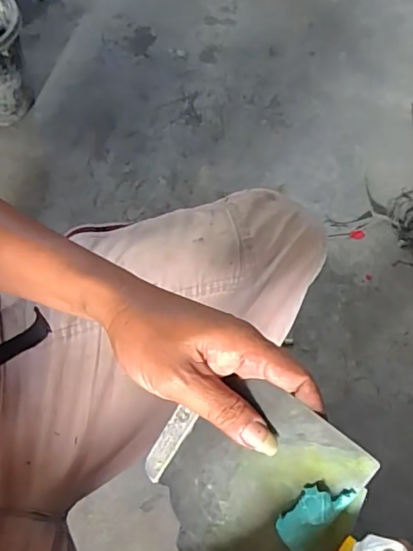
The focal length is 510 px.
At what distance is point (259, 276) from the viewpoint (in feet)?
1.789

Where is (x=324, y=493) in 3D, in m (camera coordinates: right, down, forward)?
(0.069, 0.128, 0.292)

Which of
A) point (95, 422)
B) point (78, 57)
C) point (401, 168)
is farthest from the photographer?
point (78, 57)

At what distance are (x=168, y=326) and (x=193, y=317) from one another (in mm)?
16

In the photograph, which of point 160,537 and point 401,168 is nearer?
point 160,537

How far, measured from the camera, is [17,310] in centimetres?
50.1

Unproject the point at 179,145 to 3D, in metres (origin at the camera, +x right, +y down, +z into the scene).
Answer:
(-0.055, -0.266, 1.071)

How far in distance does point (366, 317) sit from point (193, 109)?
1.896 feet

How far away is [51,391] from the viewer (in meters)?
0.475

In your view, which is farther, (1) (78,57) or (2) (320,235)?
(1) (78,57)

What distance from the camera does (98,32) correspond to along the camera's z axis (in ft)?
4.106

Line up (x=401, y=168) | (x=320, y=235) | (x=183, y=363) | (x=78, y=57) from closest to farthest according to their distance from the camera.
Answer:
(x=183, y=363), (x=320, y=235), (x=401, y=168), (x=78, y=57)

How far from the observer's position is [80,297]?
0.341 metres

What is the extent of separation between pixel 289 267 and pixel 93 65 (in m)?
0.866

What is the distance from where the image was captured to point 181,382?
298 millimetres

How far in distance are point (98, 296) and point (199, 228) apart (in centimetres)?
24.0

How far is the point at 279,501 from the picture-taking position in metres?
0.306

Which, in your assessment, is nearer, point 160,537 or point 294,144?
point 160,537

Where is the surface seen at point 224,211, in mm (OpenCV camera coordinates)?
(20, -69, 569)

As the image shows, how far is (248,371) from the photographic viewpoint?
31.1 centimetres

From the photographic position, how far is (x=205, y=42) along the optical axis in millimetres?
1227

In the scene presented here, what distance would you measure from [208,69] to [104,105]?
0.256 metres

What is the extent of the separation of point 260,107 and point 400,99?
303 millimetres
